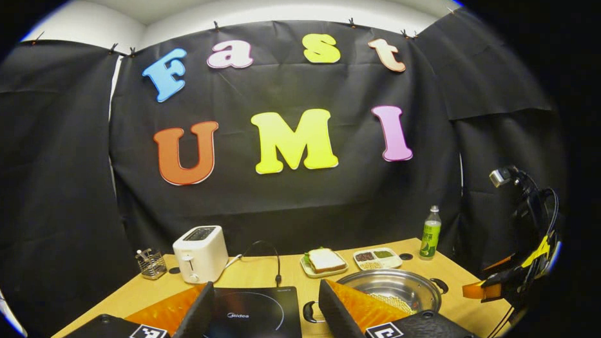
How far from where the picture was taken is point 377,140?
862 mm

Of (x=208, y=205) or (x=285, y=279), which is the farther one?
(x=208, y=205)

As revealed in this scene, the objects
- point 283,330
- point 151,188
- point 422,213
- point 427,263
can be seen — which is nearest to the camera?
point 283,330

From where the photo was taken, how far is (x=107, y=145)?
0.632 meters

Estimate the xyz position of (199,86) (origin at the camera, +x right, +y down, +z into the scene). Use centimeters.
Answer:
(-44.2, -45.4, 80.3)

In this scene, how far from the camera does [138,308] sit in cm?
29.1

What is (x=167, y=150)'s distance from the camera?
0.758m

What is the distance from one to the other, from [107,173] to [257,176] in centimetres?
70.6

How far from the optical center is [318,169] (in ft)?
2.757

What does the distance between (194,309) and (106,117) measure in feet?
3.534

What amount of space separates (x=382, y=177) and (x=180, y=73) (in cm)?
109.0

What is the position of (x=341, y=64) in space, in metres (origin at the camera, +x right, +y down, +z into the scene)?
(0.220, -0.592, 0.885)

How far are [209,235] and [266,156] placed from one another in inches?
16.56

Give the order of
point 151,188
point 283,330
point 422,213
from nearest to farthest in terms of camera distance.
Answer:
point 283,330 < point 151,188 < point 422,213

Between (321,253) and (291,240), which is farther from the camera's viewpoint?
(291,240)

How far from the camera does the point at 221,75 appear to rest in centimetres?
81.9

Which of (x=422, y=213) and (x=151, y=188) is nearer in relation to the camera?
(x=151, y=188)

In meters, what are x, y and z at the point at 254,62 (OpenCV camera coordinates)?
(-0.190, -0.583, 0.845)

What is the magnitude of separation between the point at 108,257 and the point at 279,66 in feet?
4.146

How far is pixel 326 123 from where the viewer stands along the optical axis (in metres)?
0.868

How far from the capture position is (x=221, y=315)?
0.979 feet

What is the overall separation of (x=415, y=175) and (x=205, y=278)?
0.968 m

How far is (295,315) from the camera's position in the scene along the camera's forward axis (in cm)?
31.4
